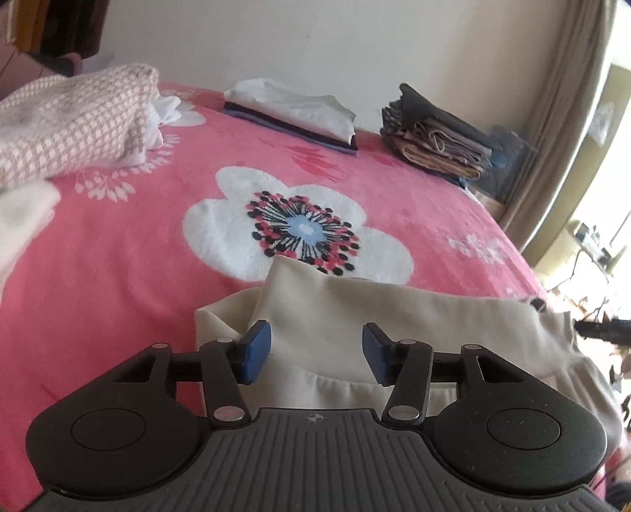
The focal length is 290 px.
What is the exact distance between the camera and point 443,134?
57.2cm

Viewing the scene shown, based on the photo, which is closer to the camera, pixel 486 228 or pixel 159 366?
pixel 159 366

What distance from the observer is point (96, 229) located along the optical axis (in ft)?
0.663

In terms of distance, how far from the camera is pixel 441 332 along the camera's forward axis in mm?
201

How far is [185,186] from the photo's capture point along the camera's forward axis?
29.1cm

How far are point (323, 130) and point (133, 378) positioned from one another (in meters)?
0.553

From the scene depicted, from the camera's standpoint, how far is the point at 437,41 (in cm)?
113.3

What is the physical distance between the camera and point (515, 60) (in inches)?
43.95

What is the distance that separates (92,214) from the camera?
211 millimetres

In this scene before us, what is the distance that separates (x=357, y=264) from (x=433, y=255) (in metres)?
0.124

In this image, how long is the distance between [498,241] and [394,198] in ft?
0.743

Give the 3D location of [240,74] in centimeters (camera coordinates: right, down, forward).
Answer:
(-38.6, -94.1, 125.7)

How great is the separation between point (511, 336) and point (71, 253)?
38.5 centimetres

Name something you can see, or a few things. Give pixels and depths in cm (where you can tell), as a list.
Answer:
- pink floral blanket [118,245]: 20.1 cm
- checked pink cloth [67,121]
- cream garment [393,314]: 20.1 cm

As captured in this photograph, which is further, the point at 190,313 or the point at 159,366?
the point at 190,313

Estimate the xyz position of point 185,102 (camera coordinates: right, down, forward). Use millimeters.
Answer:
(-277, -332, 520)

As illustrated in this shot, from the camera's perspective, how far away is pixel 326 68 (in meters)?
1.261

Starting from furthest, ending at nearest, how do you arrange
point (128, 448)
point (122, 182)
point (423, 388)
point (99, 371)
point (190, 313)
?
point (122, 182), point (190, 313), point (99, 371), point (423, 388), point (128, 448)
